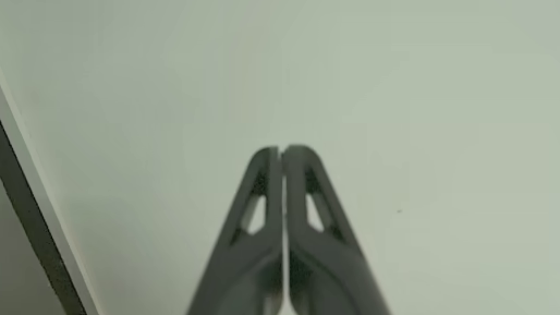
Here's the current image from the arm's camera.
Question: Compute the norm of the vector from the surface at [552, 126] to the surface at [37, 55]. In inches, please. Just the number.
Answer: 27.6

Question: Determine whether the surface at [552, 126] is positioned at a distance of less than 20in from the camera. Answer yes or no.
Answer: no

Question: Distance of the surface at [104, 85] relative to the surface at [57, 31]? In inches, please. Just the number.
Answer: 3.7

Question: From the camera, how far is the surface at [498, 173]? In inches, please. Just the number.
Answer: 30.5

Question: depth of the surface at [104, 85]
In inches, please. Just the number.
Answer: 28.3

